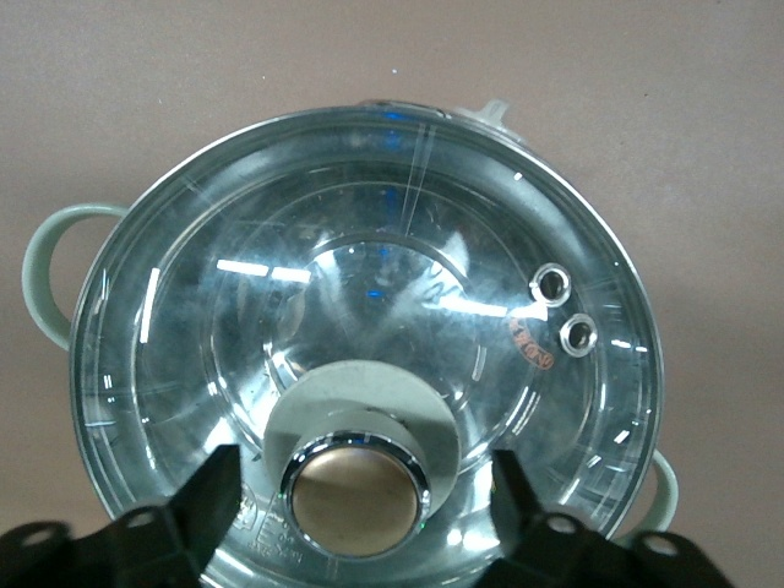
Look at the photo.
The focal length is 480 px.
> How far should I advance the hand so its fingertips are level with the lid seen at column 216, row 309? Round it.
4 centimeters from the fingertips.
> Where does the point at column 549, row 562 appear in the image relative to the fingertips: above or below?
In the image, the point at column 549, row 562 is below the fingertips.
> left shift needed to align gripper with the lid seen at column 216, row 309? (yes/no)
yes
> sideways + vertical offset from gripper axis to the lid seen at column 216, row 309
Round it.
Shift 7 centimeters to the left and 5 centimeters up.
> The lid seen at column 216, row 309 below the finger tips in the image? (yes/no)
No.
